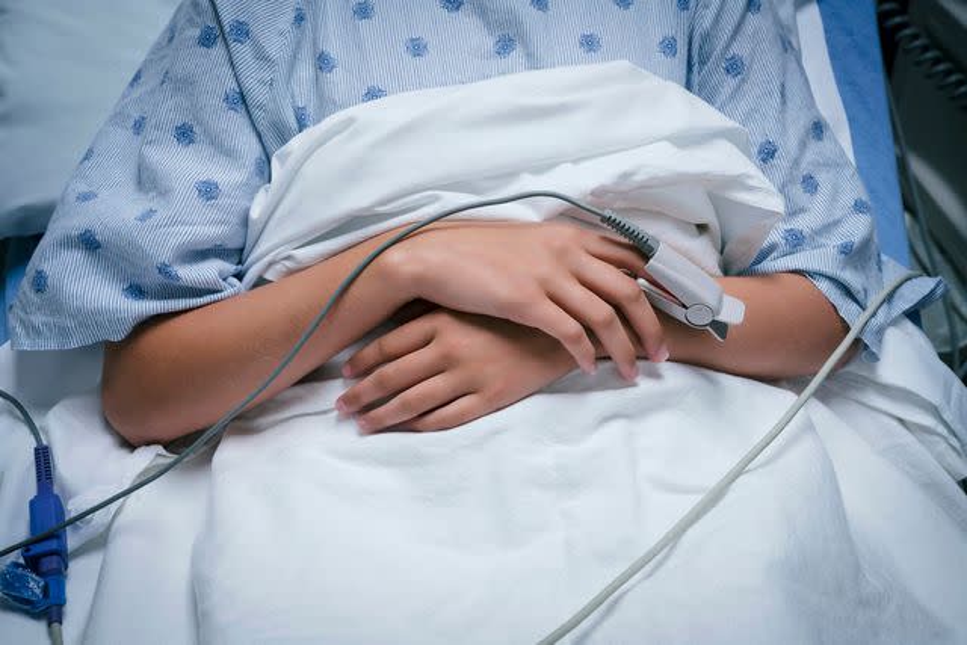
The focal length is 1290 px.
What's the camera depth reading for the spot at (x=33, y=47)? Approximately 44.4 inches.
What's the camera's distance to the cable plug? Its depth is about 33.0 inches.
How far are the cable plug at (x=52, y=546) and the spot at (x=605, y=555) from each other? Approximately 14.1 inches.
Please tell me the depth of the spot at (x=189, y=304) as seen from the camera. About 33.8 inches from the camera.
